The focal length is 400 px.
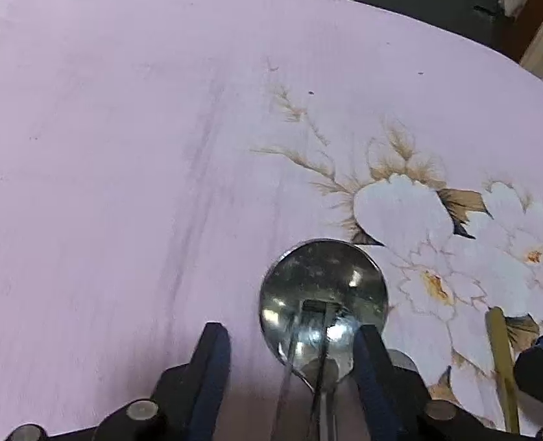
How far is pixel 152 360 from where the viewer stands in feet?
0.38

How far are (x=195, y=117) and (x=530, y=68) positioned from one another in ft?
2.28

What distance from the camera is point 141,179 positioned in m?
0.15

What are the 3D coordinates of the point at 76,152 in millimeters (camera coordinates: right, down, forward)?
(-83, -29, 154)

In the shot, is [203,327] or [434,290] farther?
[434,290]

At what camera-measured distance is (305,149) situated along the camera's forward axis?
18.2 centimetres

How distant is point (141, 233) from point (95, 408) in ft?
0.21

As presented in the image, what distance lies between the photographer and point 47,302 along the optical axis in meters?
0.12

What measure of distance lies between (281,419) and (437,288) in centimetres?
8.4

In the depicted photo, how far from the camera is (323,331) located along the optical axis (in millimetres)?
121

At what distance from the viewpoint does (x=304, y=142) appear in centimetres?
18.5

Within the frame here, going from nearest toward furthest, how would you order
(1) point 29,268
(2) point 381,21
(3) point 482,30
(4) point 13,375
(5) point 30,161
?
(4) point 13,375
(1) point 29,268
(5) point 30,161
(2) point 381,21
(3) point 482,30

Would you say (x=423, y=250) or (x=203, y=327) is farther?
(x=423, y=250)

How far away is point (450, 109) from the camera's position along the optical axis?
229mm

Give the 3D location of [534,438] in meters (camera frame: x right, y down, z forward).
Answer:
(0.055, 0.046, 0.062)

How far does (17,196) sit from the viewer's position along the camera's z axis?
0.14 metres

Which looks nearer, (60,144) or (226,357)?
(226,357)

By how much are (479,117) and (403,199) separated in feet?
0.36

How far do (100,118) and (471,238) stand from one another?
0.18 metres

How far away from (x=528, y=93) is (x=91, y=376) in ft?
1.14

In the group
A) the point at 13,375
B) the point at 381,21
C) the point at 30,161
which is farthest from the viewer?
the point at 381,21

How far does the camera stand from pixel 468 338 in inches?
5.49

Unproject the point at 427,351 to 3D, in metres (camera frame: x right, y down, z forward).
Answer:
(0.057, 0.048, 0.134)
